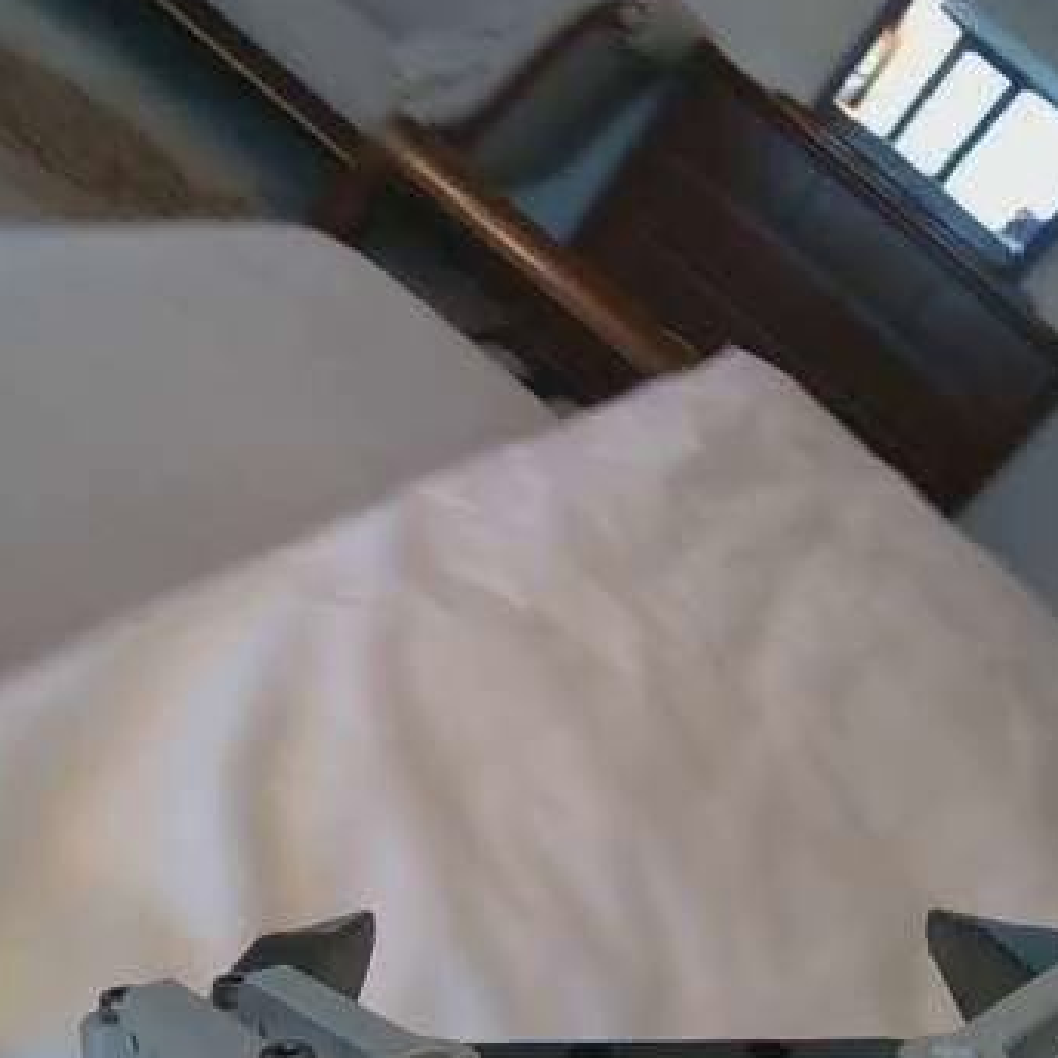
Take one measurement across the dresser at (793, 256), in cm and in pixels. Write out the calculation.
Actual size ≈ 111.9 cm
Opposite edges: (636, 152), (1039, 420)
Size in pixels = √((1039 − 636)² + (420 − 152)²) = 484 px
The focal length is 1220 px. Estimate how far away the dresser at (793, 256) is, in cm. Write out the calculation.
Distance = focal length × actual size ÷ size in pixels = 1220 × 111.9 ÷ 484 = 282.1 cm
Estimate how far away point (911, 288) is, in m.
2.782
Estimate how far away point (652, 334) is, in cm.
150.5
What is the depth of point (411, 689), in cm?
46.4
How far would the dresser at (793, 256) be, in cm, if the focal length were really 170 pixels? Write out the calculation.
Distance = focal length × actual size ÷ size in pixels = 170 × 111.9 ÷ 484 = 39.3 cm
